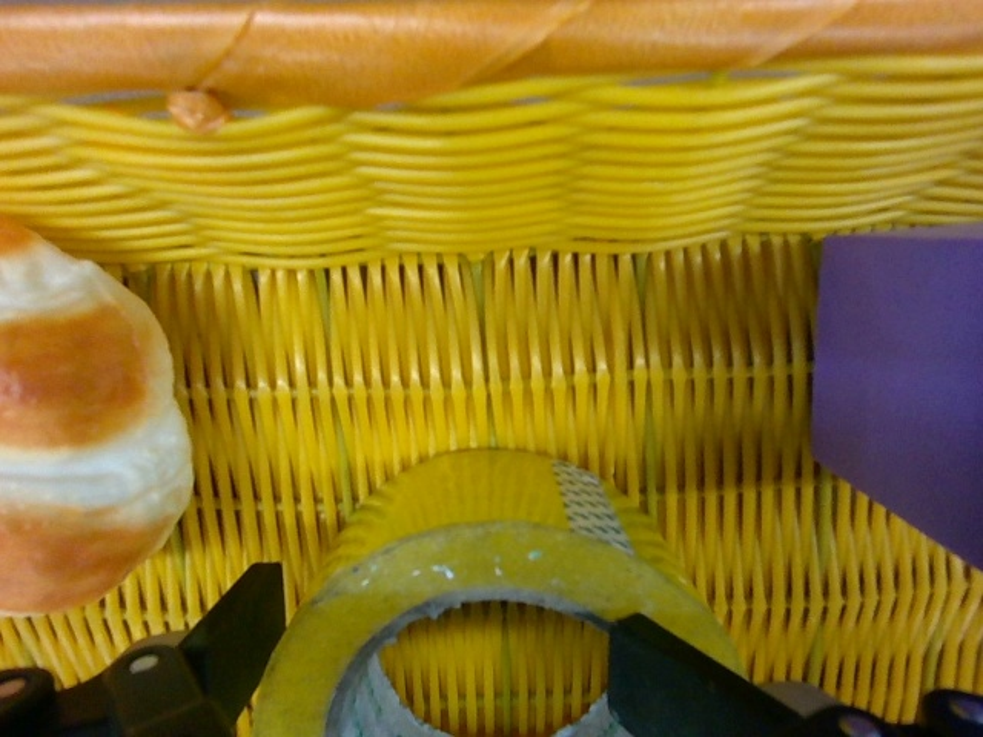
The gap between the jaw tips and the tape at pixel x=492, y=555 is about 5.2 centimeters.
